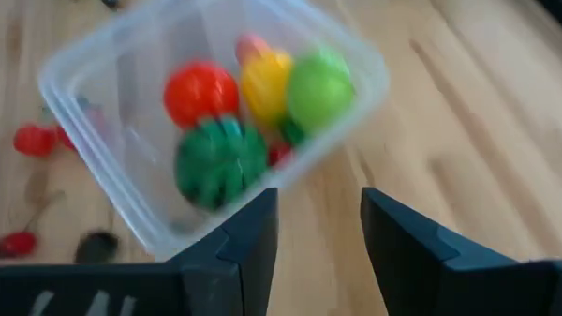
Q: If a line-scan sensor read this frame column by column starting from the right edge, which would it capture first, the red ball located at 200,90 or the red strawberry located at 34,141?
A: the red ball
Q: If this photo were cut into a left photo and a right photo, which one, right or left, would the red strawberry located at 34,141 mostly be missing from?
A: right
